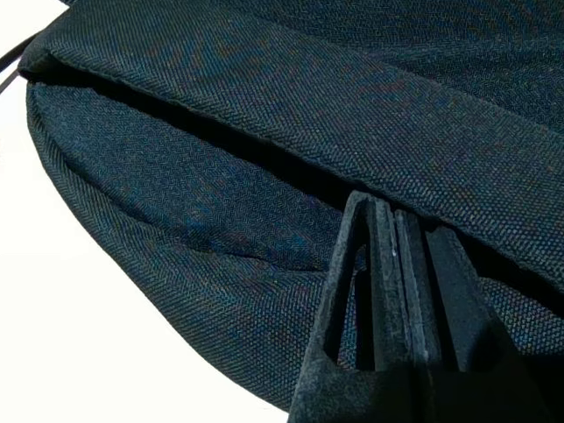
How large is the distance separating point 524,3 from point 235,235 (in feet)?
0.349

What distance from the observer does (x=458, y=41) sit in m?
0.158

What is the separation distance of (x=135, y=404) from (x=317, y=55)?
14.9 cm

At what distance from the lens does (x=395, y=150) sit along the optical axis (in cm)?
11.2

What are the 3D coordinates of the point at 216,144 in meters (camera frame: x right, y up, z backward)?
(-0.016, 0.017, -0.150)

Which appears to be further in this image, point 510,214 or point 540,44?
point 540,44

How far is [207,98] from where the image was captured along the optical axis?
0.130 m

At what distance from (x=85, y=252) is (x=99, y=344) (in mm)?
42

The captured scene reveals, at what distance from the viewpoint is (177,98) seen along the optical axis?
0.134m

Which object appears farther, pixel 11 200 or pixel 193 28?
pixel 11 200

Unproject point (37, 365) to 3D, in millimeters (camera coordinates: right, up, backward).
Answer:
(-93, -60, -229)

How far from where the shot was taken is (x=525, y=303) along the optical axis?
108 millimetres

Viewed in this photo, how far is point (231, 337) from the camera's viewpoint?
0.416 ft

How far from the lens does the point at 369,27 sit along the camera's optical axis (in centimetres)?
16.8

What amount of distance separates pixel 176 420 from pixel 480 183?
6.06 inches

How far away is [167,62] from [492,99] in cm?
8.4

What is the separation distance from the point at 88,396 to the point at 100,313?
0.109ft

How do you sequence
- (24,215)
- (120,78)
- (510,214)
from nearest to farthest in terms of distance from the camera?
(510,214)
(120,78)
(24,215)

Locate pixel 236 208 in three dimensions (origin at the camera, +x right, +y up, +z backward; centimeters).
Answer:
(-1.1, 0.1, -14.1)

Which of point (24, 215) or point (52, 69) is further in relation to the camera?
point (24, 215)

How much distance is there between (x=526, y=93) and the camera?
5.65 inches

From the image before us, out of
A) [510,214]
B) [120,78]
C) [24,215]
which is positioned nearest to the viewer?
[510,214]

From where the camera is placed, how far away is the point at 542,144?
0.110 m
